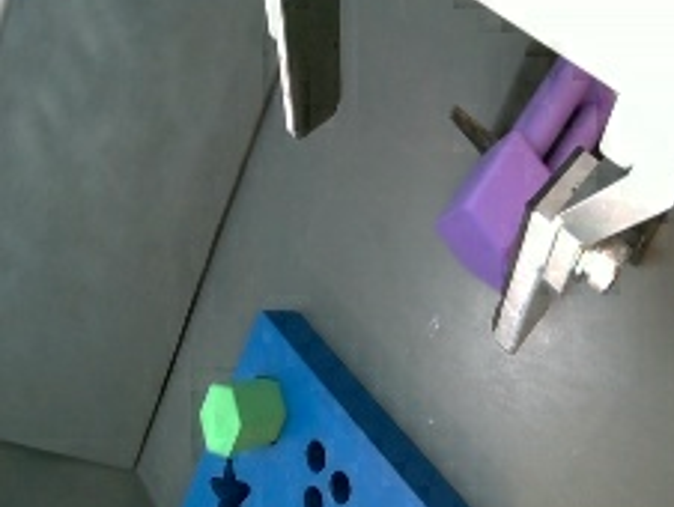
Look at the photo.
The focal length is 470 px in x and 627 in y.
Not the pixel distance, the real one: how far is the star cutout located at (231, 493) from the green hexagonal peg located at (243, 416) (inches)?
Estimated: 4 in.
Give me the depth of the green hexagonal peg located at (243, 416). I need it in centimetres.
33 cm or so.
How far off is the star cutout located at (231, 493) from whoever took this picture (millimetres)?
414 mm, roughly.
